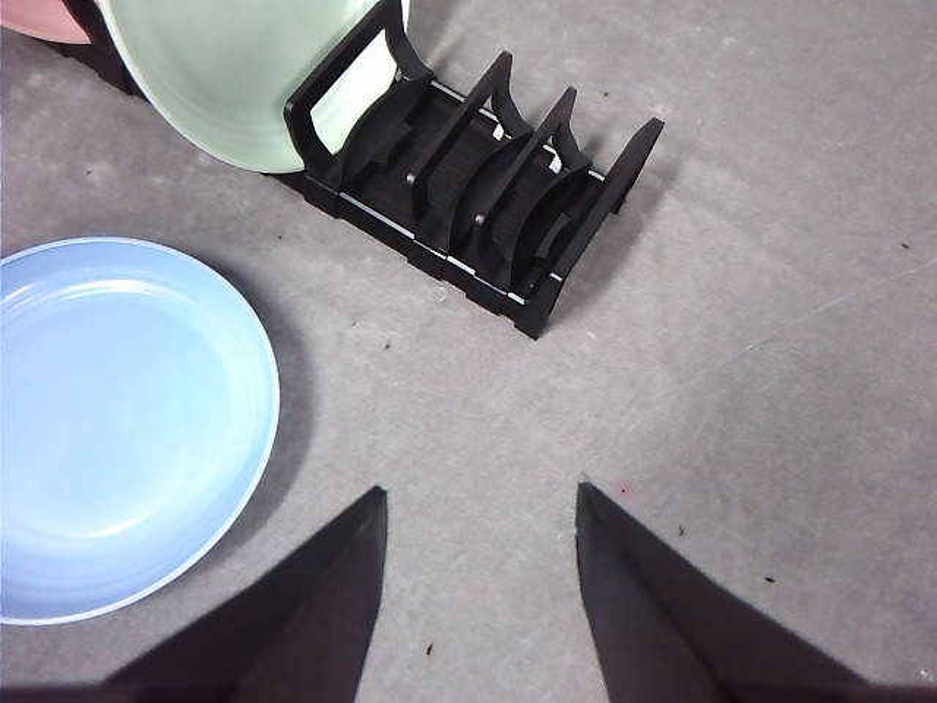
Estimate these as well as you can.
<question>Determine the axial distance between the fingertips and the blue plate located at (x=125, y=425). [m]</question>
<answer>0.210 meters</answer>
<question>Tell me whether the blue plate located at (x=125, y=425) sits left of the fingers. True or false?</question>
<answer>True</answer>
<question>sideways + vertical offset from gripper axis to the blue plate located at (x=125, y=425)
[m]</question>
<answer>Left 0.189 meters; down 0.093 meters</answer>
